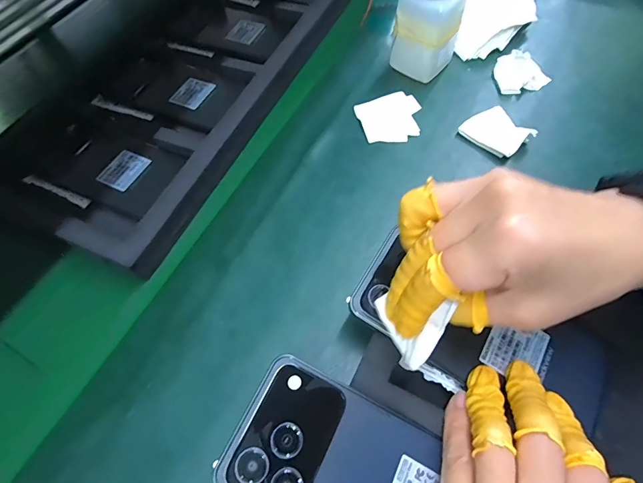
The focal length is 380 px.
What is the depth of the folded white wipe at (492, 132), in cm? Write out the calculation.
Opposite edges: (457, 131), (537, 133)
Actual size parallel to the image plane ≈ 7.6 cm
Size in pixels = √((537 − 457)² + (133 − 131)²) = 80 px
Depth = focal length × actual size ÷ size in pixels = 380 × 7.6 ÷ 80 = 36.1 cm
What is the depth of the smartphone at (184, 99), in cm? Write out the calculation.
Opposite edges: (120, 72), (228, 108)
Actual size parallel to the image plane ≈ 12.3 cm
Size in pixels = √((228 − 120)² + (108 − 72)²) = 114 px
Depth = focal length × actual size ÷ size in pixels = 380 × 12.3 ÷ 114 = 41.0 cm
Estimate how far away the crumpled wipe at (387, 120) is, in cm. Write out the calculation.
Opposite edges: (353, 108), (421, 108)
Actual size parallel to the image plane ≈ 6.8 cm
Size in pixels = 421 − 353 = 68 px
Depth = focal length × actual size ÷ size in pixels = 380 × 6.8 ÷ 68 = 38.0 cm
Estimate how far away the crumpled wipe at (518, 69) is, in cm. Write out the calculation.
Opposite edges: (494, 79), (551, 79)
Actual size parallel to the image plane ≈ 6.0 cm
Size in pixels = 551 − 494 = 57 px
Depth = focal length × actual size ÷ size in pixels = 380 × 6.0 ÷ 57 = 40.0 cm
